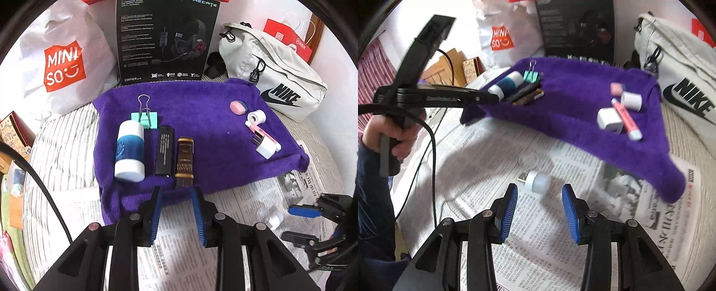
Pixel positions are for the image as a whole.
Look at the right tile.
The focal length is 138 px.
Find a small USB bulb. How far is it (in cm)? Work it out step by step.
Location: (537, 181)
Edge pixels: (530, 191), (537, 171)
Apparent size = √((537 − 530)² + (191 − 171)²) = 21 px
Physical size ≈ 2.1 cm
Distance = focal length × physical size ÷ apparent size = 138 × 2.1 ÷ 21 = 13.8 cm
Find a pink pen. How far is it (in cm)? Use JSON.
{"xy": [626, 117], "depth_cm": 16.6}
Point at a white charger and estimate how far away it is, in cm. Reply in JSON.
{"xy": [610, 120], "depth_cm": 15.2}
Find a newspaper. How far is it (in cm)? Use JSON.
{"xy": [483, 170], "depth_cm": 17.8}
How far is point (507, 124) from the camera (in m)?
0.222
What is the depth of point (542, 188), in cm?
13.7
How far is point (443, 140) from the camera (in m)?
0.239
